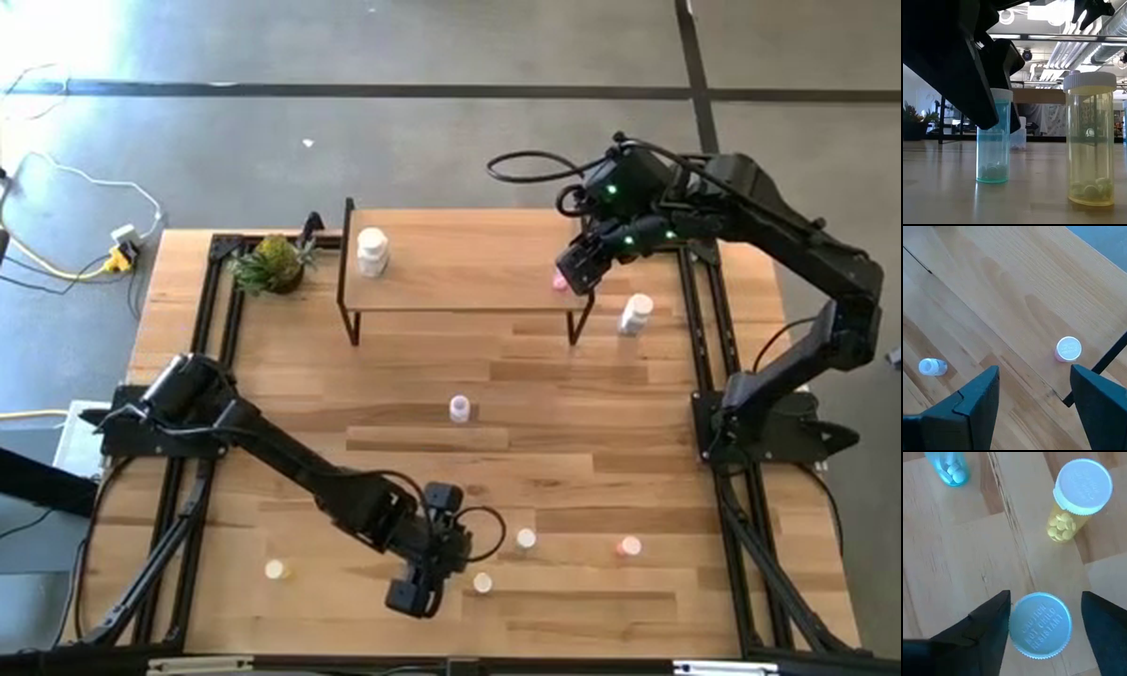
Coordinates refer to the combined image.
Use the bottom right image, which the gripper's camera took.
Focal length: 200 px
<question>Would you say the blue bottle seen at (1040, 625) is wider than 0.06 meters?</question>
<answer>no</answer>
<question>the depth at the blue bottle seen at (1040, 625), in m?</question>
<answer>0.084 meters</answer>
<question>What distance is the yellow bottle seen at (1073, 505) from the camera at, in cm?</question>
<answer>9.3 centimeters</answer>
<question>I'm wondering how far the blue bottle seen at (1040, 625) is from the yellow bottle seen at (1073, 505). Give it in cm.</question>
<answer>5.6 centimeters</answer>
